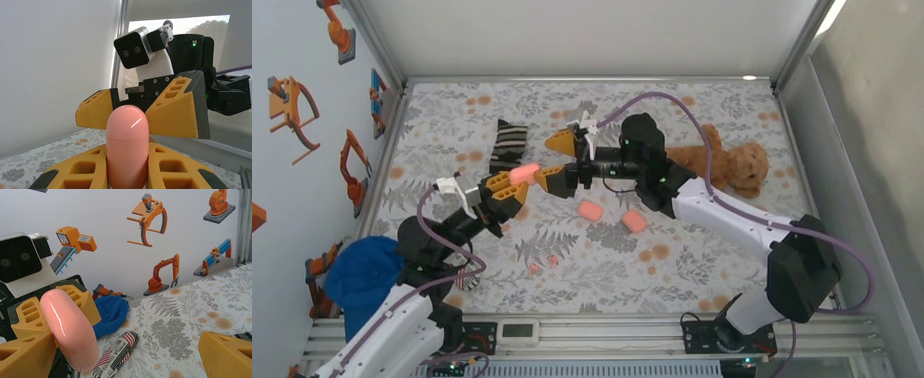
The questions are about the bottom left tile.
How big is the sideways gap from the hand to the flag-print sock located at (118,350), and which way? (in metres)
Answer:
left: 0.023
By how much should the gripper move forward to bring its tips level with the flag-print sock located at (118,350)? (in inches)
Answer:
9.0
